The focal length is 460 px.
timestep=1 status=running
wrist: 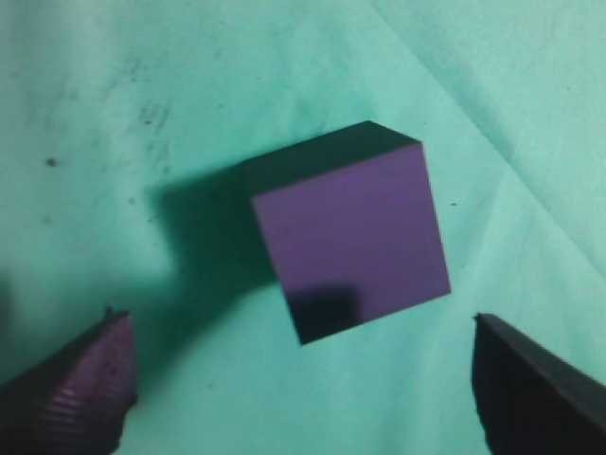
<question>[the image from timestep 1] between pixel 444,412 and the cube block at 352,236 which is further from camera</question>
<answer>Of pixel 444,412 and the cube block at 352,236, the one farther from the camera is pixel 444,412.</answer>
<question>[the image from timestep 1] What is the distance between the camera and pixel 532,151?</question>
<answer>Pixel 532,151 appears at a camera distance of 22.5 cm.</answer>
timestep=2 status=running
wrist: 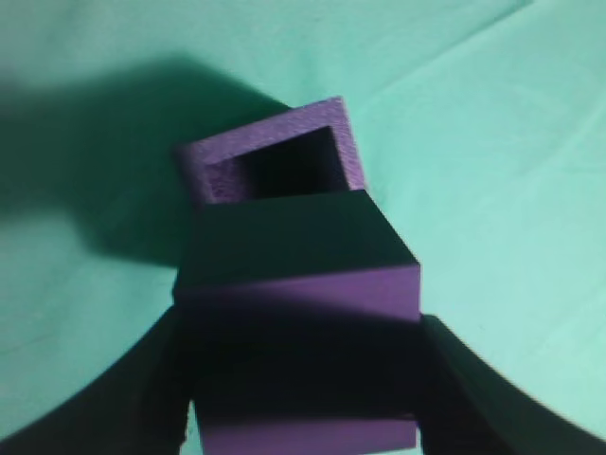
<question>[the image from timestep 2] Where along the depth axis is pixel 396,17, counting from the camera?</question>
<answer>Pixel 396,17 is at a depth of 30.7 cm.</answer>
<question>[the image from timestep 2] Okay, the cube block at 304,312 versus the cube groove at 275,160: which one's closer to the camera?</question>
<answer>Comparing the cube block at 304,312 with the cube groove at 275,160, the nearer to the camera is the cube block.</answer>
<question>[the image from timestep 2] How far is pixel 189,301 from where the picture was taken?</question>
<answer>The estimated depth of pixel 189,301 from the camera is 10.0 cm.</answer>
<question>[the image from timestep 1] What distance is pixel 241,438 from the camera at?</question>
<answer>From where the picture was taken, pixel 241,438 is about 23.7 cm away.</answer>
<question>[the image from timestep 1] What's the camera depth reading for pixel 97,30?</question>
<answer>Along the camera's viewing axis, pixel 97,30 is 17.6 cm out.</answer>
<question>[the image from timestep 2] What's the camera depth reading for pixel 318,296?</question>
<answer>By my estimate, pixel 318,296 is 10.3 cm from the camera.</answer>
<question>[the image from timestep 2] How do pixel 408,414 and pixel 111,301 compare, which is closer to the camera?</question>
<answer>Of pixel 408,414 and pixel 111,301, the one in front from the camera's view is pixel 408,414.</answer>
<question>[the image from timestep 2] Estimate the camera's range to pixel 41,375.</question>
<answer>The range from the camera to pixel 41,375 is 26.6 cm.</answer>
